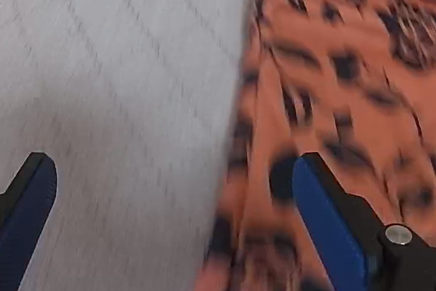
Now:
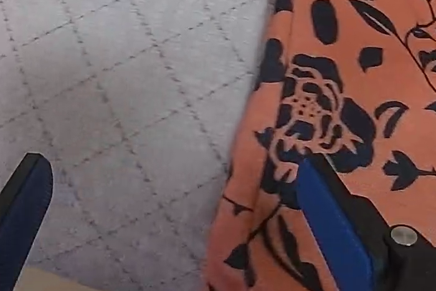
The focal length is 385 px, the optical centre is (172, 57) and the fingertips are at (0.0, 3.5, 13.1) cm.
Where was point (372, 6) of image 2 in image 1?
[347, 143]
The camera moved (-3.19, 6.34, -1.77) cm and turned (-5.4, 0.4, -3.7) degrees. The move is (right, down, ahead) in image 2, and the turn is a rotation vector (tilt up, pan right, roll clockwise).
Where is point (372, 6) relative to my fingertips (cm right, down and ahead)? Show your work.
In image 1: (347, 143)
Lens distortion: too large to triangulate
Depth by eye: about 20.6 cm
Right of the camera: about 12.0 cm
Down from the camera: about -3.1 cm
From the fingertips = (right, down, depth) - fingertips = (12.0, -3.1, 20.6) - (0.0, 3.5, 13.1) = (12.0, -6.6, 7.5) cm
If I closed now, would that point be between the fingertips? no
